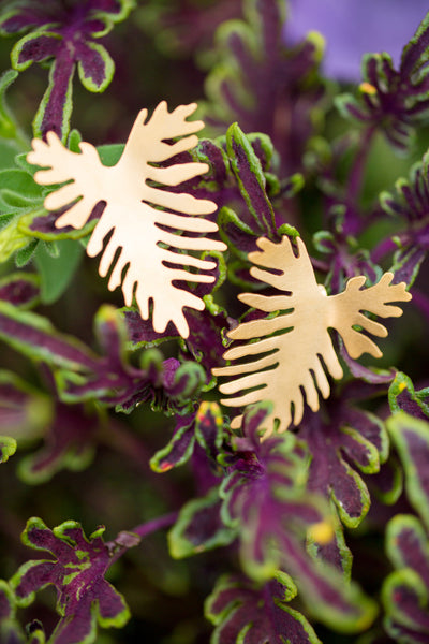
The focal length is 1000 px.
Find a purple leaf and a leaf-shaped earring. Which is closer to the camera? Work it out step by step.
Purple leaf: pixel (285, 524), depth ≈ 18.7 cm
Leaf-shaped earring: pixel (138, 210), depth ≈ 21.6 cm
Comparison: 18.7 < 21.6
Answer: purple leaf
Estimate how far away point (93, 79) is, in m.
0.23
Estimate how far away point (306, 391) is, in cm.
21.6
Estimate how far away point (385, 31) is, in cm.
30.8
